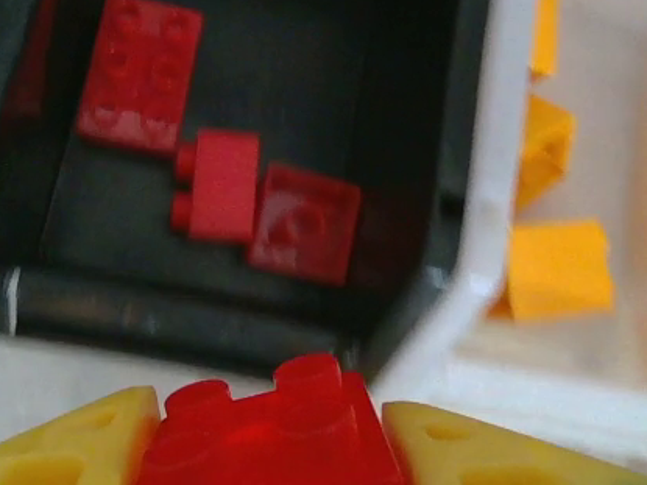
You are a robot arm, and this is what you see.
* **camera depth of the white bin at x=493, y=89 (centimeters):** 15.8
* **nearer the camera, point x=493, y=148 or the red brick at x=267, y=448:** red brick at x=267, y=448
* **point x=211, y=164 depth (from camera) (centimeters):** 18.2
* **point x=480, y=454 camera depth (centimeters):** 7.4
